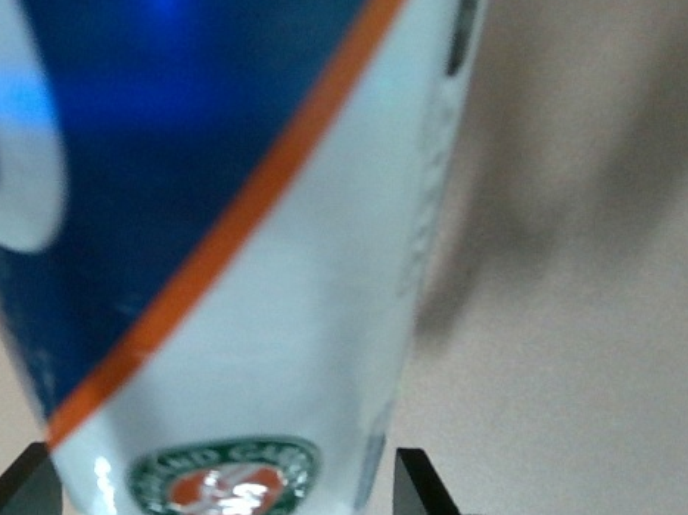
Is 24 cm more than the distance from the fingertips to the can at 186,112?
yep
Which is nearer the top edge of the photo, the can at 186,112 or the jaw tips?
the can at 186,112
